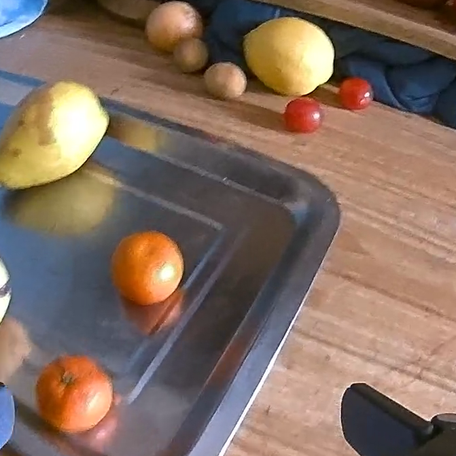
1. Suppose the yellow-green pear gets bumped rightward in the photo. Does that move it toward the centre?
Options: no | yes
yes
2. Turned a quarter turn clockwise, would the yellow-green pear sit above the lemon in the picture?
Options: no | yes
yes
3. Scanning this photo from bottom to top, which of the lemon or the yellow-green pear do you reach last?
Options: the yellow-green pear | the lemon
the lemon
